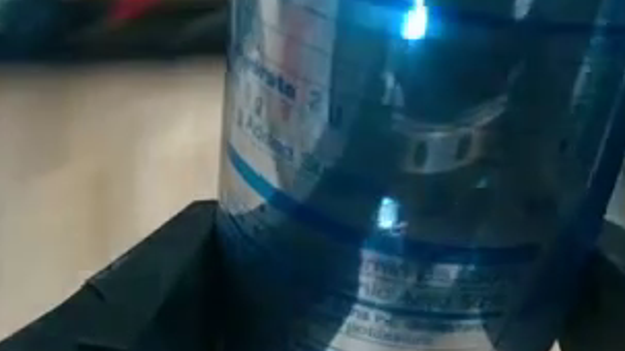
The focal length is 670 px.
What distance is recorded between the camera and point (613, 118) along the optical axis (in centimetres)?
7.2

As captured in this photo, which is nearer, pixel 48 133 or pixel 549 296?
pixel 549 296

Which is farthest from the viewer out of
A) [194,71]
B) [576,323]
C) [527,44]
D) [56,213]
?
[194,71]

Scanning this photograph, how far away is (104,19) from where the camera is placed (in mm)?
462

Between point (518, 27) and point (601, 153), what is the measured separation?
0.020 meters

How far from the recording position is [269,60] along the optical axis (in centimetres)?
7.5

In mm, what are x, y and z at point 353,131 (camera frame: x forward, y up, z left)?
(72, 5, -4)

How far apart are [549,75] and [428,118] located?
1.3 cm

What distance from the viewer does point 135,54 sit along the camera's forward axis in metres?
0.470

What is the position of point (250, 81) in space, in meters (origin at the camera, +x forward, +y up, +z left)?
(0.078, 0.011, 0.007)

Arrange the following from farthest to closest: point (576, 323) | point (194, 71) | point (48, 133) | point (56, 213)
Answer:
1. point (194, 71)
2. point (48, 133)
3. point (56, 213)
4. point (576, 323)

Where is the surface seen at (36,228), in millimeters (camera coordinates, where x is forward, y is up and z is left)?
(375, -28, 152)

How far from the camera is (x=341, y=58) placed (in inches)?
2.71

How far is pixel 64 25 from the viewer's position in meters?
0.451

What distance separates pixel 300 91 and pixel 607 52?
0.033 metres

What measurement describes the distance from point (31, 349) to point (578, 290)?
0.219 feet

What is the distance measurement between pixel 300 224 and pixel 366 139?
0.014m

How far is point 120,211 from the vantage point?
15.32 inches

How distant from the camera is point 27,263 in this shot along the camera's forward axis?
36.1 cm

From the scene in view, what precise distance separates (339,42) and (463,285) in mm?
32

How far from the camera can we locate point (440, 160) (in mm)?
71

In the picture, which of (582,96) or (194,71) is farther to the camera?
(194,71)

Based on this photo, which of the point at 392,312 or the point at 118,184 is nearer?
the point at 392,312
